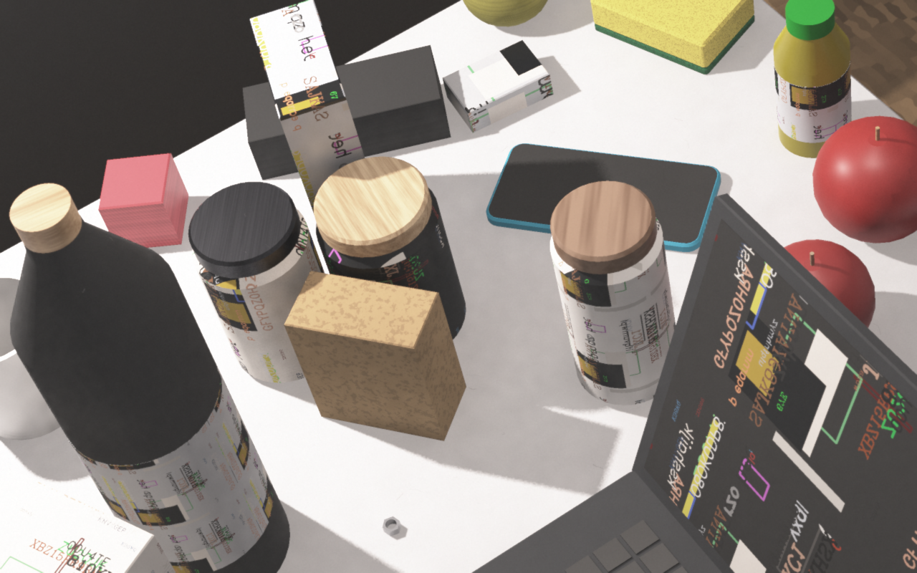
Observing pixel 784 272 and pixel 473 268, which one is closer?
pixel 784 272

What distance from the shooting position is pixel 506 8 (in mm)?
1326

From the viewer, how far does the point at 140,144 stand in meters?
1.607

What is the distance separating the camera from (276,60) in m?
1.136

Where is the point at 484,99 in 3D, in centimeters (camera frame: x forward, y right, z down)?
(129.2, 1.8, -12.8)

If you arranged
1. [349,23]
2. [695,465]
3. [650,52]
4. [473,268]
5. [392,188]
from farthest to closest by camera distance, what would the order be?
[349,23], [650,52], [473,268], [392,188], [695,465]

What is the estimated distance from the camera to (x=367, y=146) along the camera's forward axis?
4.263ft

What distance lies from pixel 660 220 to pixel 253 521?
338 mm

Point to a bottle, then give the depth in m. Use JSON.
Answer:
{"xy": [811, 76], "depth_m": 1.177}

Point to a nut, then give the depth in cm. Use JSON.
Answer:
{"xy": [390, 522], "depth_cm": 111.4}

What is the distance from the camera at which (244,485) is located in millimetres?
1046

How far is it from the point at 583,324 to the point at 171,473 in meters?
0.252

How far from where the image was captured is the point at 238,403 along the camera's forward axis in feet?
3.910

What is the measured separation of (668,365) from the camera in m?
1.040

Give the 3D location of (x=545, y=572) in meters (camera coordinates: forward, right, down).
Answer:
(1.063, 0.049, 0.162)

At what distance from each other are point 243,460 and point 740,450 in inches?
10.70

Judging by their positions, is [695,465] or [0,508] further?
[695,465]

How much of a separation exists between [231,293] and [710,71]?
389 mm

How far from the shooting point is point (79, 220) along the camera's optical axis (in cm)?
89.8
